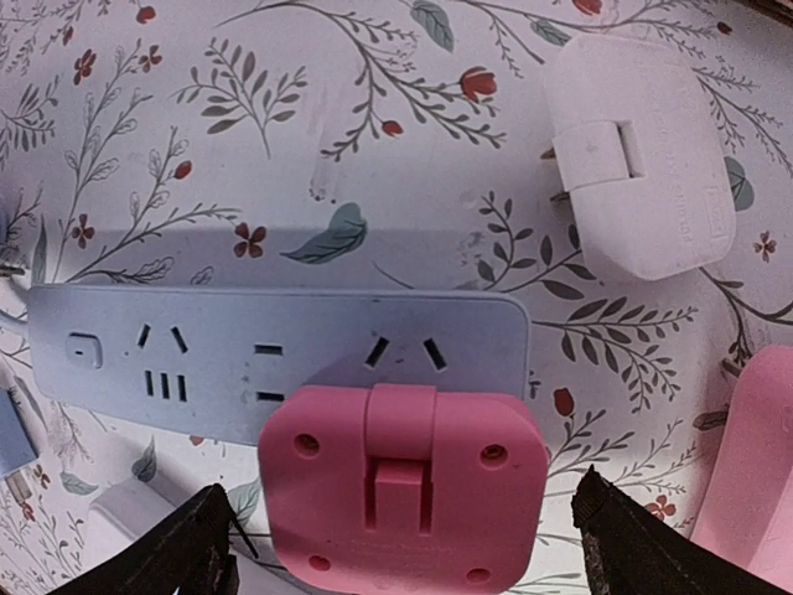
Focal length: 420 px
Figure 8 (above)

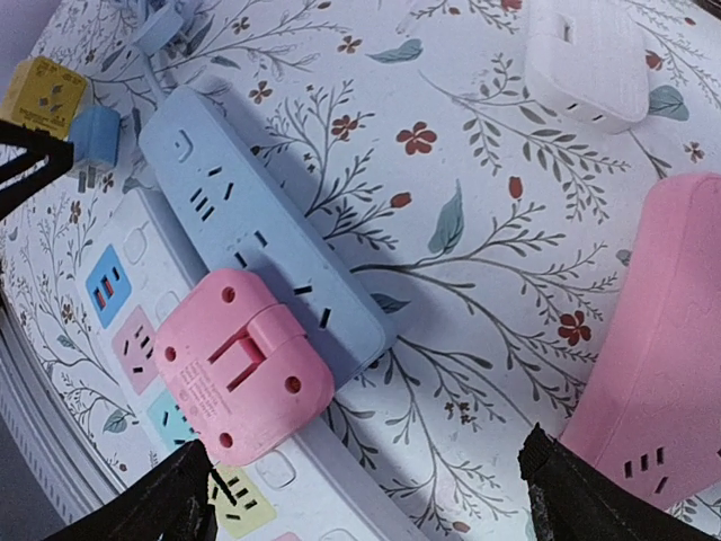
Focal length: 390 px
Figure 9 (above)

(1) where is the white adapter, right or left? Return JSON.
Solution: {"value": "right"}
